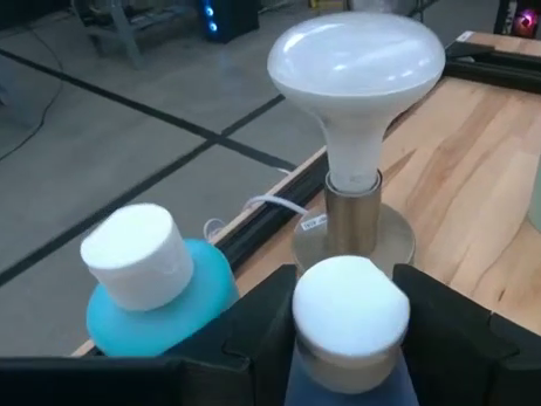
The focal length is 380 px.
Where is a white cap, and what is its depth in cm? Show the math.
Position in the image: (132, 250)
Edge pixels: (109, 216), (174, 297)
Size in pixels = sqrt((174 - 109)**2 + (297 - 216)**2) = 104 px
Real size ~ 3.2 cm
Distance from the camera = focal length * real size / size in pixels = 380 * 3.2 / 104 = 11.7 cm
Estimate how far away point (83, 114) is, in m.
2.49
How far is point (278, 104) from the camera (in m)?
2.34
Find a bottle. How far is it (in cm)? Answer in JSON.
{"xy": [166, 288], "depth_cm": 11.7}
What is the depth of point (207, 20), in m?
3.13
